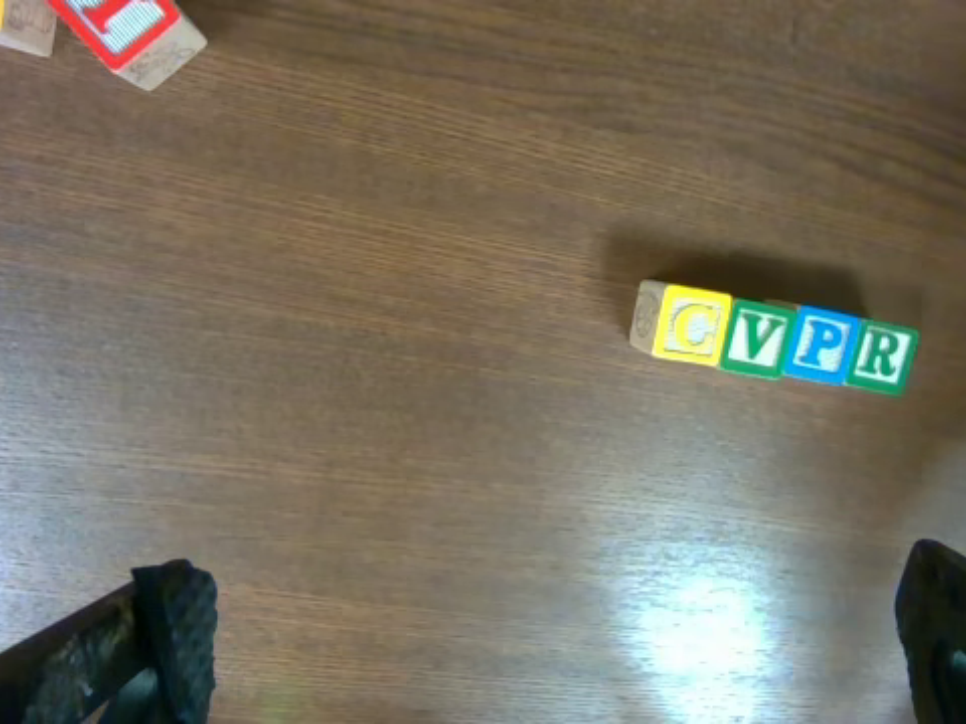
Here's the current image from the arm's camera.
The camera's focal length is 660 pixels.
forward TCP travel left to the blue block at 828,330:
18.3 centimetres
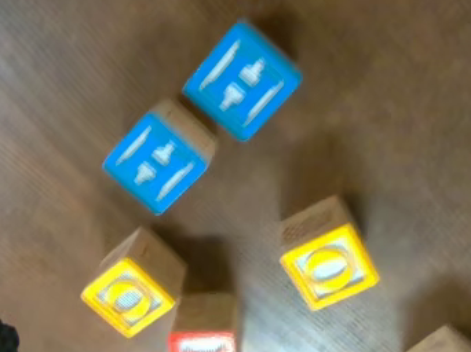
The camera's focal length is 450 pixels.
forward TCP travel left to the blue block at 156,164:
8.4 centimetres
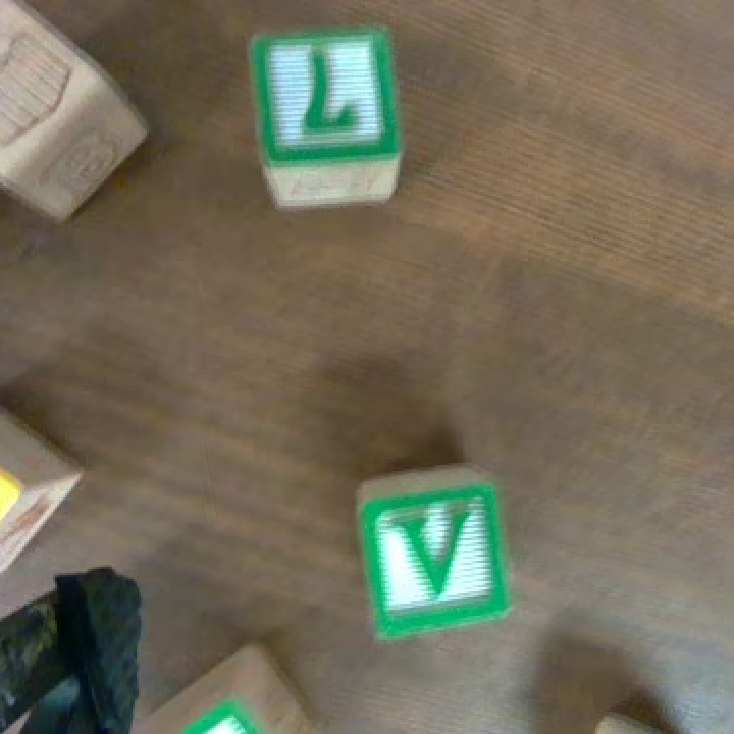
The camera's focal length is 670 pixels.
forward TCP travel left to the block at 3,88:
7.5 centimetres
